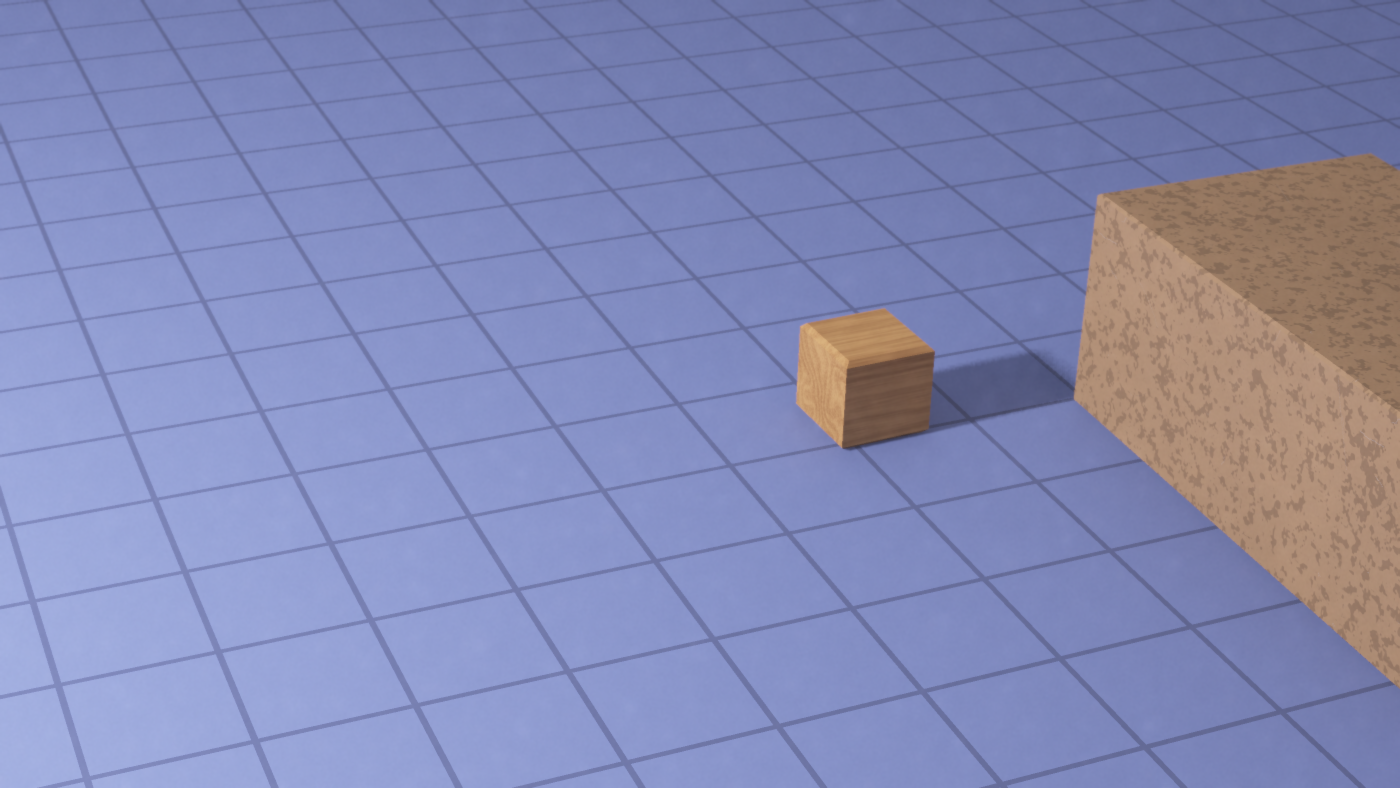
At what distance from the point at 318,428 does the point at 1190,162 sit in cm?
35.0

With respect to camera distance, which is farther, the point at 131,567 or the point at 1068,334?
the point at 1068,334

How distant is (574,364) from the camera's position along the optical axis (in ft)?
2.225

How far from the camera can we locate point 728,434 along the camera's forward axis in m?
0.644

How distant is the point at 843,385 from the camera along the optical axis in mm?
628

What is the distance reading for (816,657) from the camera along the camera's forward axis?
0.550 metres

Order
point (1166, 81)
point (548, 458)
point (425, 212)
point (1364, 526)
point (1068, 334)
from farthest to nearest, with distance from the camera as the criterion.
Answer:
point (1166, 81), point (425, 212), point (1068, 334), point (548, 458), point (1364, 526)

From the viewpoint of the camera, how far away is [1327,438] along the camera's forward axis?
0.554m

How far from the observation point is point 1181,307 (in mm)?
605

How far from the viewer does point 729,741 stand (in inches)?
20.48

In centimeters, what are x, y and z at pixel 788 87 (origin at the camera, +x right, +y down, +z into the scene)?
(3.4, -11.7, 88.2)

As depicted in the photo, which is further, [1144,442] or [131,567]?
[1144,442]

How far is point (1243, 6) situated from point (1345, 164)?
13.40 inches

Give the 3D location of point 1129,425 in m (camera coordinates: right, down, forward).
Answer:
(0.119, 0.009, 0.639)

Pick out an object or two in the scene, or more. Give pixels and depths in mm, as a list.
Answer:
- cube [864,378]: 628 mm

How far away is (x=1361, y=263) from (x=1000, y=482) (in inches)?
4.34

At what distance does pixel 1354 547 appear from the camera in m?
0.551

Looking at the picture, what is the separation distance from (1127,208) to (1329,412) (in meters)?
0.098
